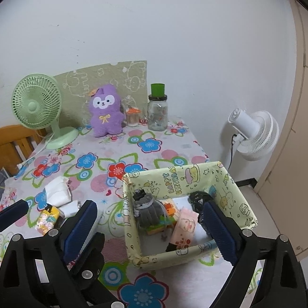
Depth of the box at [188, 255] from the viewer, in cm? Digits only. 14.0
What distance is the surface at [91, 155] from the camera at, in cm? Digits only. 46.0
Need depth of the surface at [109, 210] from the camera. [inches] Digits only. 11.7
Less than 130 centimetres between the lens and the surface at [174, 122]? yes
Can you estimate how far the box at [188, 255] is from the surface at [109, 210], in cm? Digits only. 21.2
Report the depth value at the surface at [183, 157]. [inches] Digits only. 17.7
